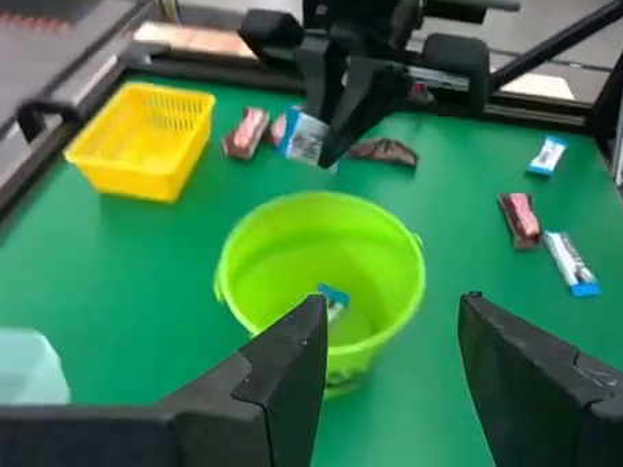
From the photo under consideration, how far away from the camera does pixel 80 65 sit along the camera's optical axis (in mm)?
2349

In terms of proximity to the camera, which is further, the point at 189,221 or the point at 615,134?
the point at 615,134

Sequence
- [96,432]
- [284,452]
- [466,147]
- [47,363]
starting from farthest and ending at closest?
[466,147]
[47,363]
[284,452]
[96,432]

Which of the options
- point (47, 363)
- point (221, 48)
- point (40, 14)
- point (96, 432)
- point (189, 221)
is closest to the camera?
point (96, 432)

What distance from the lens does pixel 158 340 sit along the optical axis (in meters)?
0.41

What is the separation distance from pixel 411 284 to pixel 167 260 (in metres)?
0.26

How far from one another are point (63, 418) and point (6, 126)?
237.2 centimetres

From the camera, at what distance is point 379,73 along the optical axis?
293 millimetres

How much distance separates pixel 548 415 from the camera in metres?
0.06

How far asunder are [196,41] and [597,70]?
8.566 ft

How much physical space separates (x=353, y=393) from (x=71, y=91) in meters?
2.29

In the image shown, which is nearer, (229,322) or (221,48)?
(229,322)

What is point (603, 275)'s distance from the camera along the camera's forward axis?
0.47 meters

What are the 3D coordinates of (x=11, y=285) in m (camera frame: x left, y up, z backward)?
(0.280, -0.049, -0.443)

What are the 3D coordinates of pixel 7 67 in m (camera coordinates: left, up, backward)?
(1.477, 0.810, -2.307)

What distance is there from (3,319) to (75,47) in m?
2.50

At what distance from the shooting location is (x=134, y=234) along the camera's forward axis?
1.601 ft

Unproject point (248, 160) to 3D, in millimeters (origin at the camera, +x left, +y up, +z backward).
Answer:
(78, 92, -572)

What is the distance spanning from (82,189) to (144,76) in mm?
247

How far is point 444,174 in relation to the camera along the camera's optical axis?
0.57 m

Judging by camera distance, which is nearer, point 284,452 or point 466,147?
point 284,452

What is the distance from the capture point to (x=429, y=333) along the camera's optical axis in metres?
0.41

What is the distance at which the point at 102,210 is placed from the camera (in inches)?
20.10
